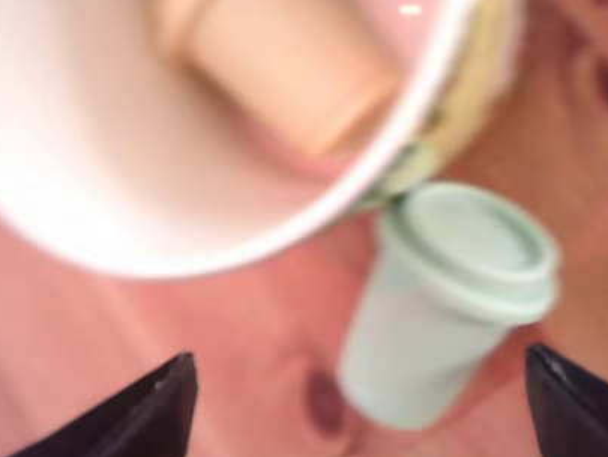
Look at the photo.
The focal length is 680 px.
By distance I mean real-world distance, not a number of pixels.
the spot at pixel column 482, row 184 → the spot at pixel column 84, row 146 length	3 inches
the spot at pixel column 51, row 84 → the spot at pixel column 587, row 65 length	4 inches
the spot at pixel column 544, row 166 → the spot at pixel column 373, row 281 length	2 inches
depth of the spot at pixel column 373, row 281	5 inches
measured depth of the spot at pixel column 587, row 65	5 inches
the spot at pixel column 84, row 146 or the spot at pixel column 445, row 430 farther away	the spot at pixel column 445, row 430
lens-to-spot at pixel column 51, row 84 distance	5 inches
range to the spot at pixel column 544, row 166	6 inches
